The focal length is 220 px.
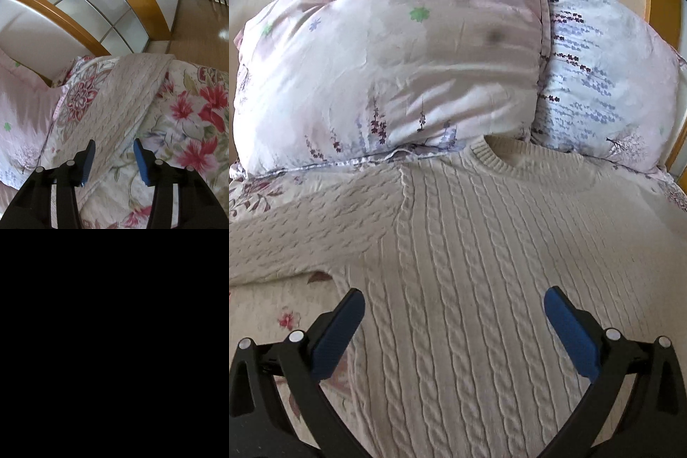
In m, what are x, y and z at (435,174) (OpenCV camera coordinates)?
(-0.029, -0.067, 0.264)

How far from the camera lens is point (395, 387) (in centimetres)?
11.6

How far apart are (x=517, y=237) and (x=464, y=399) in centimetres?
15.6

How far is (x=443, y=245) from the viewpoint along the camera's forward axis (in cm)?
19.9

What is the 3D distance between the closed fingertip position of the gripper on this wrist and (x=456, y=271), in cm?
5.2

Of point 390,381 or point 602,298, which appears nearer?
point 390,381

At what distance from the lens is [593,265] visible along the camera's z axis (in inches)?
7.72

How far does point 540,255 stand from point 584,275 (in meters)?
0.053

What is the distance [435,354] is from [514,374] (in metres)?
0.060

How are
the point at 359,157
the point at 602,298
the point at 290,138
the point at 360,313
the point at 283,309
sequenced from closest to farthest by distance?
1. the point at 360,313
2. the point at 283,309
3. the point at 602,298
4. the point at 290,138
5. the point at 359,157

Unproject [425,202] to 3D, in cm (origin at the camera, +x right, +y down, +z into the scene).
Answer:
(-3.5, -2.8, 23.1)

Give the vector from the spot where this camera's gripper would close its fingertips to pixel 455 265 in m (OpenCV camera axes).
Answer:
(-0.001, -0.004, 0.056)

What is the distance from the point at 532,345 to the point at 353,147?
301 millimetres

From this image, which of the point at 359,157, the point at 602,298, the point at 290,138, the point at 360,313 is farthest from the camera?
the point at 359,157

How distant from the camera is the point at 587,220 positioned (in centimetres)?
23.9

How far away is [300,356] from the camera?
0.050m

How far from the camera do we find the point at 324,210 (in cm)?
21.3

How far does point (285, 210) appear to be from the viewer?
0.709ft

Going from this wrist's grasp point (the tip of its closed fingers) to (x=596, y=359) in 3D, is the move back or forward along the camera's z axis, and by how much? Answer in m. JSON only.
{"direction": "back", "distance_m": 0.076}

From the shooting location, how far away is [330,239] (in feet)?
0.633

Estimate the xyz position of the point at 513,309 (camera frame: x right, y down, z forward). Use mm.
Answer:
(45, 65, 164)

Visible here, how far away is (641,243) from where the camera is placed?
0.221 meters

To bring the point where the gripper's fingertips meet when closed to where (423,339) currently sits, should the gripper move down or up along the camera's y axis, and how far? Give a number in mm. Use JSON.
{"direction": "down", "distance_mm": 45}

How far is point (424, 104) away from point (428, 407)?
300 millimetres

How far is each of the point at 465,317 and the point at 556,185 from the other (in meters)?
0.219

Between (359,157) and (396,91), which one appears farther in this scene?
(359,157)
